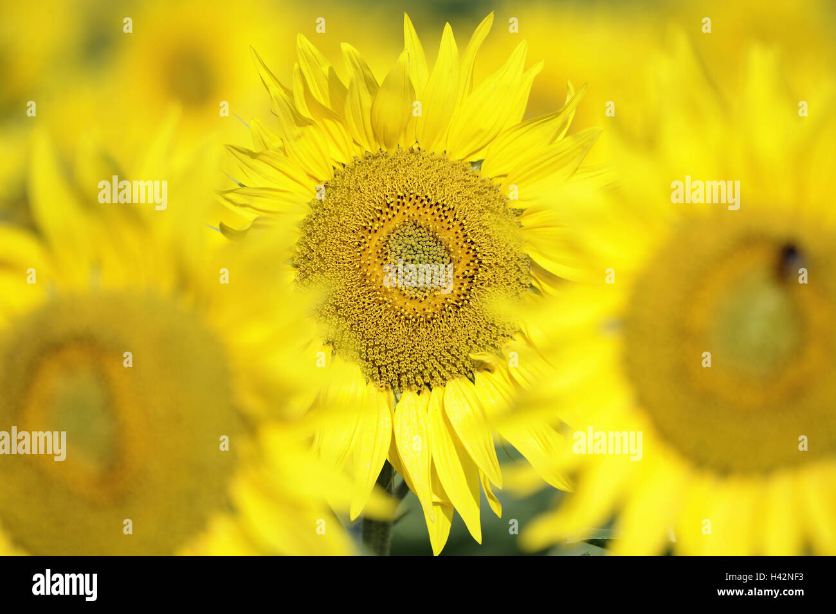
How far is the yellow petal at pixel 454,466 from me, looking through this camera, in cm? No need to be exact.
48 centimeters or so.
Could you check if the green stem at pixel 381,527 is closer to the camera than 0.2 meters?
No.
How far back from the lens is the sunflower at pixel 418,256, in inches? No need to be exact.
Depth: 19 inches.
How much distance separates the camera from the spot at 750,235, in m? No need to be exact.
Its depth is about 0.43 meters.
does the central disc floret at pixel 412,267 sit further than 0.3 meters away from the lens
Yes.
